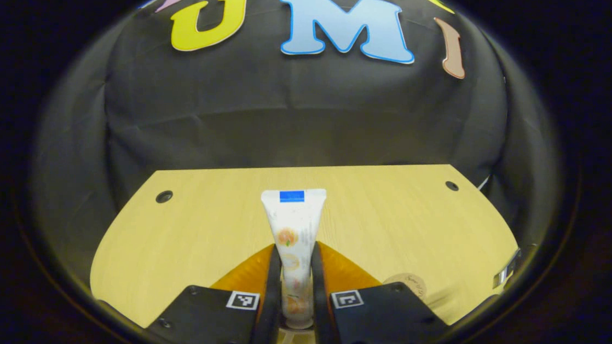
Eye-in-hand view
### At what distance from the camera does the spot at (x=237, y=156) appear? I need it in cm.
57.2

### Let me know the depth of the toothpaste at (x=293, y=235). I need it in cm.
11.2

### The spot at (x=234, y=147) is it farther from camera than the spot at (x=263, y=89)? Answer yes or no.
Yes

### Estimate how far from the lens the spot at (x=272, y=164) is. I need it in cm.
59.6

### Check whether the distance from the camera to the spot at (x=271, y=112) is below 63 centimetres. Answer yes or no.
Yes

